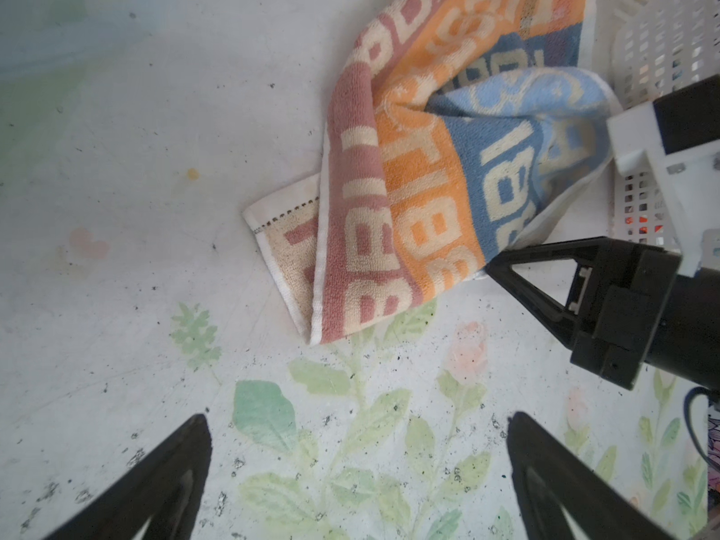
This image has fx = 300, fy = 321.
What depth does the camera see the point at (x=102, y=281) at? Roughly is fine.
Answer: It's 0.15 metres away.
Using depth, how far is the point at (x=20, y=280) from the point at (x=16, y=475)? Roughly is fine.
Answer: 0.08 metres or so.
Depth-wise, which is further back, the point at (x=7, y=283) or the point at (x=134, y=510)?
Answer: Looks like the point at (x=7, y=283).
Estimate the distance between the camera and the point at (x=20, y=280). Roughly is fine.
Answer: That's 0.14 metres.
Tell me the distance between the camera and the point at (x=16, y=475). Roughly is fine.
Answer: Its depth is about 0.14 metres.
